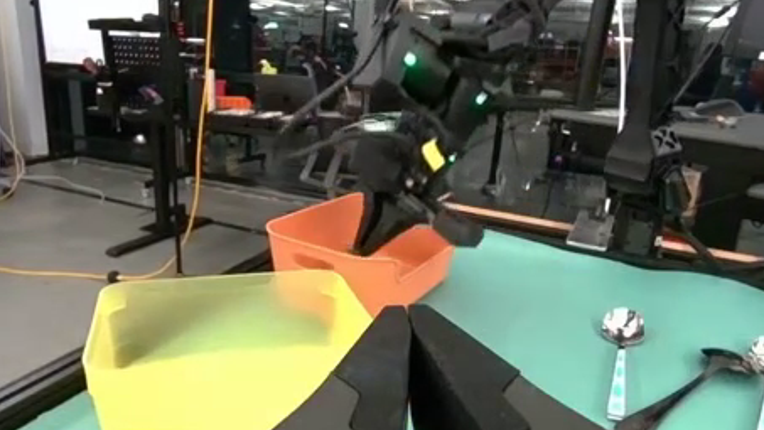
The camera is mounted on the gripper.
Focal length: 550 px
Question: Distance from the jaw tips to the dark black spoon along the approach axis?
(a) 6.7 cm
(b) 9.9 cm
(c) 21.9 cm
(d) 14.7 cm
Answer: c

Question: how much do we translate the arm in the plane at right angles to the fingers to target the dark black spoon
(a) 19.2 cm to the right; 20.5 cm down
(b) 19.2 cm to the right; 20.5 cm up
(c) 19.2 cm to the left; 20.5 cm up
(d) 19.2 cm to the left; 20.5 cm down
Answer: a

